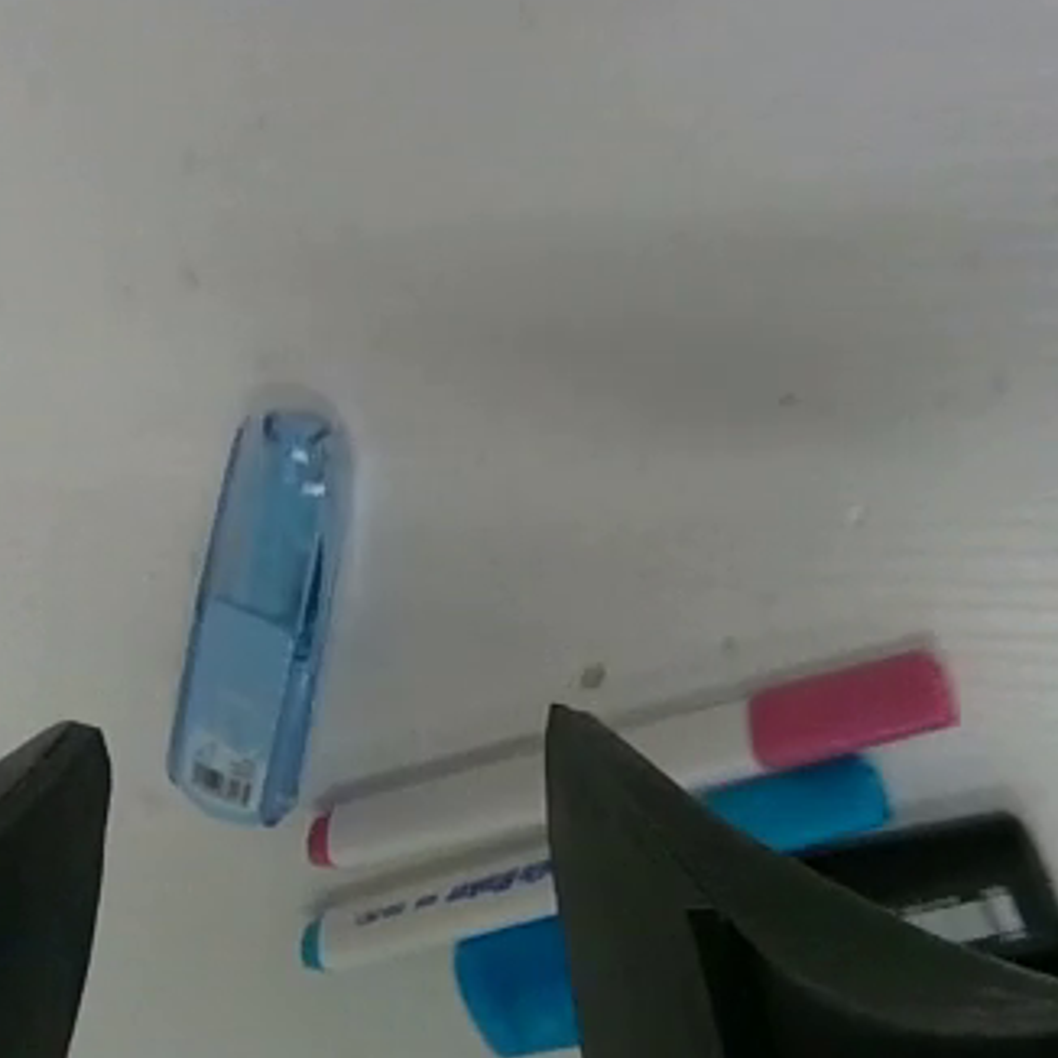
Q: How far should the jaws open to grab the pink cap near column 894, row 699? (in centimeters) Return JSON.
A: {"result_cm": 1.3}
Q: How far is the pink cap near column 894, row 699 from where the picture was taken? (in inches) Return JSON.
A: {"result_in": 7.8}
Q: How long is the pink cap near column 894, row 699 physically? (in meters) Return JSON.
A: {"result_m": 0.031}
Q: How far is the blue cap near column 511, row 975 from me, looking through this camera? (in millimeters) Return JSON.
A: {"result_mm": 242}
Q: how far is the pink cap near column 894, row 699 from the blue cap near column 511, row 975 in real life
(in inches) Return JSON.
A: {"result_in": 3.5}
